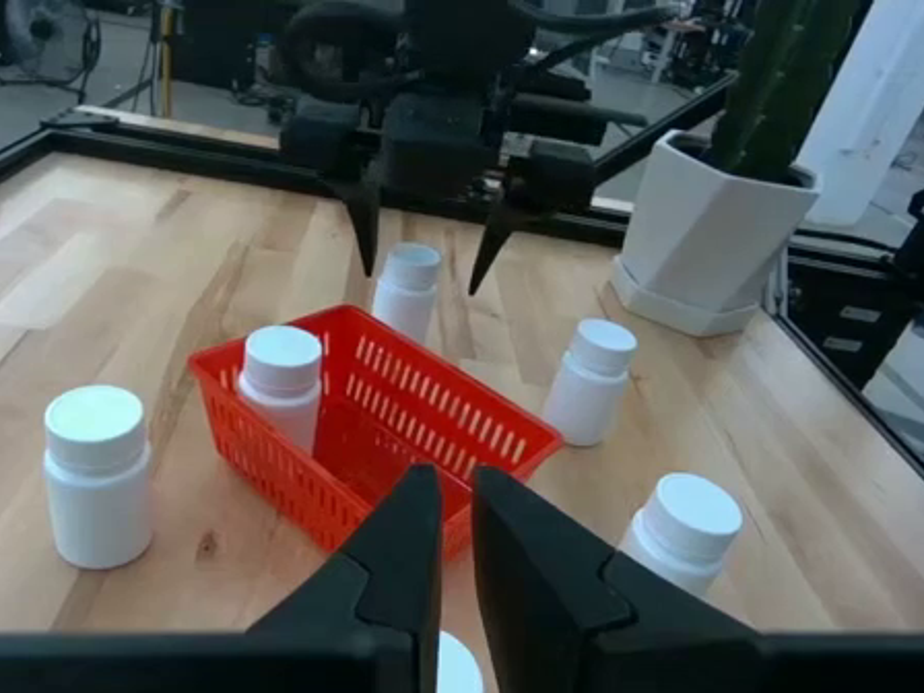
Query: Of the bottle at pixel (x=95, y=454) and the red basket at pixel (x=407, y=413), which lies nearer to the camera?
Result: the bottle
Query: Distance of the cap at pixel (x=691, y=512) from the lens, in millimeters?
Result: 269 millimeters
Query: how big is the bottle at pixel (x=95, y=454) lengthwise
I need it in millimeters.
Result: 76 millimeters
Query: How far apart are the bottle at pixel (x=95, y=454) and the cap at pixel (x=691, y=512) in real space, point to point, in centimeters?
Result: 23.3 centimeters
